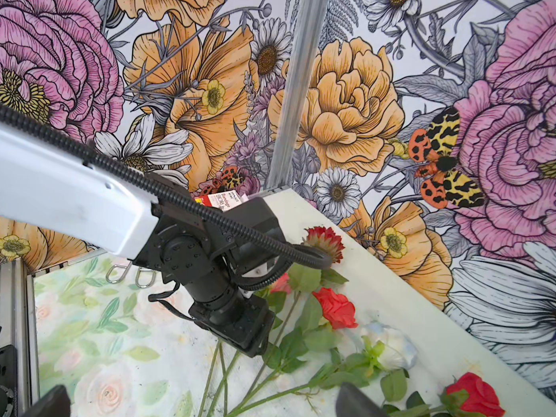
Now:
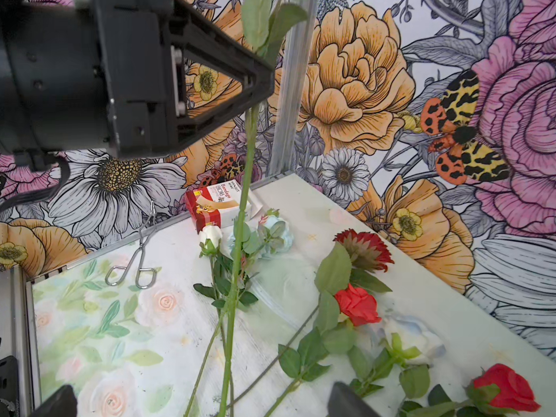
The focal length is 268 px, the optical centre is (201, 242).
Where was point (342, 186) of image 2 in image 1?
[335, 203]
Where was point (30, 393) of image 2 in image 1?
[28, 383]
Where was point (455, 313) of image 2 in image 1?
[434, 327]
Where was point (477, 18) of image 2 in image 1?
[459, 62]
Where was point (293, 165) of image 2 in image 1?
[290, 180]
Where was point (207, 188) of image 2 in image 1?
[208, 197]
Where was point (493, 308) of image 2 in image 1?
[468, 325]
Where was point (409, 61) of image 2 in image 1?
[400, 94]
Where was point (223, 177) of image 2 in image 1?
[223, 187]
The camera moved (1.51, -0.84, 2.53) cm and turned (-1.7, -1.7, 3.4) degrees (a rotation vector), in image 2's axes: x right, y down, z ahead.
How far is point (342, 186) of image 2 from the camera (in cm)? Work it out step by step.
In image 1: (335, 203)
Lens distortion: small
Corrected for the turn = (335, 203) rotated by (1.7, 1.7, -3.4) degrees = (343, 186)
Parallax in x = 343 - 342 = 1 px, too small to triangulate
Estimated depth ~ 63.2 cm
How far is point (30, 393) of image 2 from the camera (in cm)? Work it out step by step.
In image 1: (28, 383)
Lens distortion: small, but non-square pixels can throw off triangulation
Estimated depth ~ 40.8 cm
